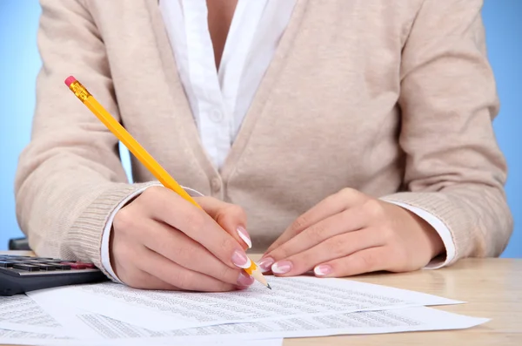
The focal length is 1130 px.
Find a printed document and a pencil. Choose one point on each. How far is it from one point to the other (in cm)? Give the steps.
Printed document: pixel (233, 304), depth ≈ 69.0 cm
Pencil: pixel (142, 154), depth ≈ 74.2 cm
Offset across the image ≈ 11.1 cm
Depth offset = 74.2 − 69.0 = 5.2 cm
Straight-line distance = √(offset across the image² + depth offset²) = √(11.1² + 5.2²) = 12.3 cm
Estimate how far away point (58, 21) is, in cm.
109.1
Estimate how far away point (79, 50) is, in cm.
107.7
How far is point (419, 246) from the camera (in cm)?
85.3
